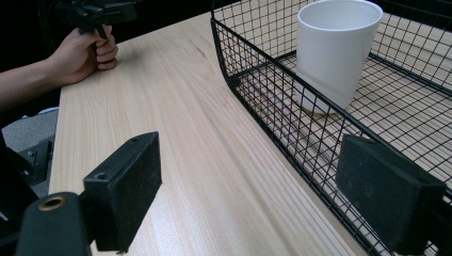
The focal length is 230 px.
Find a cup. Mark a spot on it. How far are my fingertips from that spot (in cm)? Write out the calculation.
Where the fingertips would meet: at (243, 141), depth: about 11.2 cm
Cup: at (335, 48), depth: about 20.2 cm
Forward = object depth - fingertip depth = 20.2 - 11.2 = 9.0 cm
Right of the fingertips: about 8.7 cm
Down from the fingertips: about -7.6 cm
Distance = sqrt(forward^2 + right^2 + down^2) = sqrt(9.0^2 + 8.7^2 + (-7.6)^2) = 14.6 cm
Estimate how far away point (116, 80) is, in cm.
41.7
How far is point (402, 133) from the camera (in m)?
0.24
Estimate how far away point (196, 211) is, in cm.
22.2
